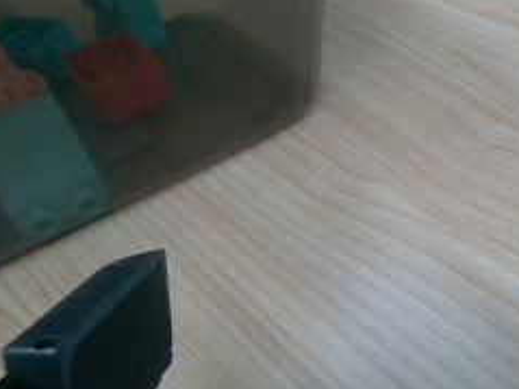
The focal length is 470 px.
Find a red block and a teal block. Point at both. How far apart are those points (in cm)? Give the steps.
Red block: at (116, 68), depth ≈ 14.4 cm
Teal block: at (22, 144), depth ≈ 14.3 cm
Difference across the image ≈ 3.7 cm
Depth difference = 14.4 − 14.3 = 0.1 cm
Straight-line distance = √(difference across the image² + depth difference²) = √(3.7² + 0.1²) = 3.7 cm
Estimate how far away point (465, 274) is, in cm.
15.4
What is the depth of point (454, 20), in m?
0.250
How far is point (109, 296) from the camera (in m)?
0.074
